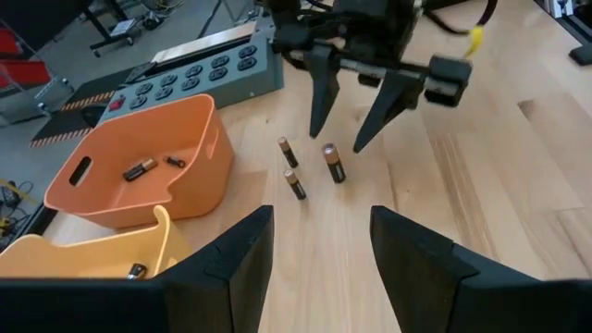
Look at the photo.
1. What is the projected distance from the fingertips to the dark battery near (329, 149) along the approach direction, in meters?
0.179 meters
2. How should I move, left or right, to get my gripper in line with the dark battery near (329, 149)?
right
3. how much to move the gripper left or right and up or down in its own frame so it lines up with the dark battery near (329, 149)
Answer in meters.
0.019 meters to the right, then 0.024 meters down
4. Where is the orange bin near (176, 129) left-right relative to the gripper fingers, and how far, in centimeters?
18.0 centimeters to the left
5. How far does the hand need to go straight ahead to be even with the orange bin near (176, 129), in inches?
12.1 inches
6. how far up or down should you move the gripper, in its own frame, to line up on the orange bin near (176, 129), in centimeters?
3.4 centimeters down
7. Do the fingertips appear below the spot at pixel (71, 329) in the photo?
no
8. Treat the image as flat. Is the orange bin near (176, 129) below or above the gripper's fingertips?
above
